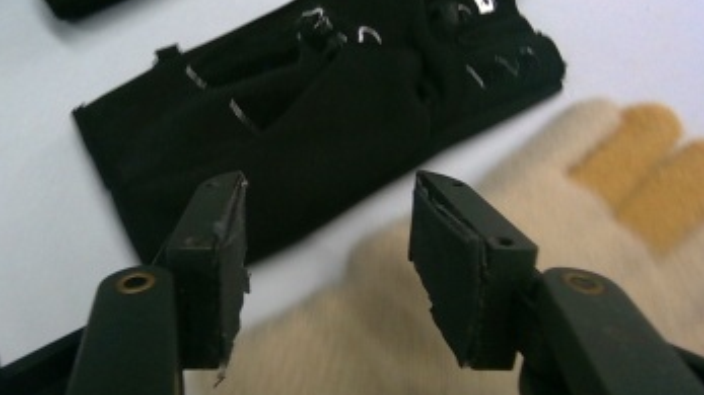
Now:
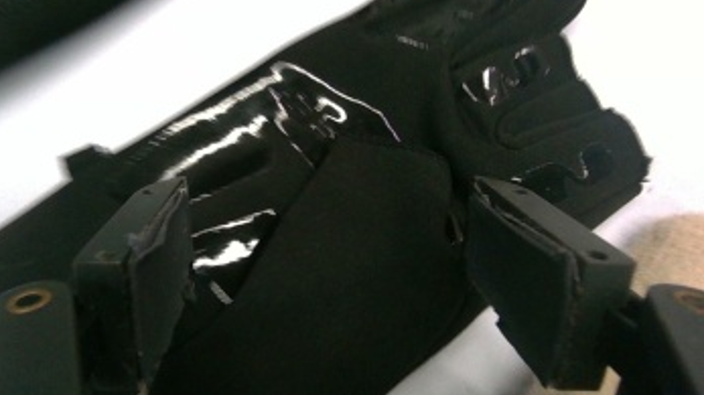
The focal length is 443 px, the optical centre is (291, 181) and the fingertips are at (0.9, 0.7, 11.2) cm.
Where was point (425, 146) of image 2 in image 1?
[406, 45]
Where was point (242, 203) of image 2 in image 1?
[278, 86]
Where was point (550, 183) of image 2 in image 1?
[492, 72]
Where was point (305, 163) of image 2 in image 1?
[322, 58]
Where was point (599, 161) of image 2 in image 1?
[529, 61]
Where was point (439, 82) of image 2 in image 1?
[417, 9]
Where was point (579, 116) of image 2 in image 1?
[517, 34]
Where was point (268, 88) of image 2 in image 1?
[298, 17]
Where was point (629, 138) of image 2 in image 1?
[553, 50]
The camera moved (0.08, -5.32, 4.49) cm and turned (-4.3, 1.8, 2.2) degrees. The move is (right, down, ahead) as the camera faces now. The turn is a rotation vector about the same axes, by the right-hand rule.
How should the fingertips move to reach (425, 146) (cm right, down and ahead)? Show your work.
In image 1: (406, 45)
Lens distortion: small
With the camera's turn undone = (406, 45) rotated by (4.3, -1.8, -2.2) degrees = (388, 5)
Disparity in y = 5 - 146 = -141 px
Pixels from centre = 5 - 181 = -176 px
Depth = (focal length * move down - pixels from centre * move ahead) / disparity = (443 * (-5.32) - (-176) * 4.49) / (-141) = (-2356.76 - (-790.24)) / (-141) = -1566.52 / (-141) = 11.1 cm
Right of the camera = (x - centre x) * depth / focal length = (425 - 291) * 11.1 / 443 = 3.4 cm
Down from the camera = (y - centre y) * depth / focal length = (146 - 181) * 11.1 / 443 = -0.9 cm
Offset = (right, down, depth) - fingertips = (3.4, -0.9, 11.1) - (0.9, 0.7, 11.2) = (2.5, -1.6, -0.1) cm
Between the fingers? maybe
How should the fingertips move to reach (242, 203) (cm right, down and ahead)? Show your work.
In image 1: (278, 86)
Lens distortion: small
With the camera's turn undone = (278, 86) rotated by (4.3, -1.8, -2.2) degrees = (259, 51)
Disparity in y = 51 - 203 = -152 px
Pixels from centre = 51 - 181 = -130 px
Depth = (focal length * move down - pixels from centre * move ahead) / disparity = (443 * (-5.32) - (-130) * 4.49) / (-152) = (-2356.76 - (-583.7)) / (-152) = -1773.06 / (-152) = 11.7 cm
Right of the camera = (x - centre x) * depth / focal length = (242 - 291) * 11.7 / 443 = -1.3 cm
Down from the camera = (y - centre y) * depth / focal length = (203 - 181) * 11.7 / 443 = 0.6 cm
Offset = (right, down, depth) - fingertips = (-1.3, 0.6, 11.7) - (0.9, 0.7, 11.2) = (-2.2, -0.1, 0.5) cm
Between the fingers? maybe
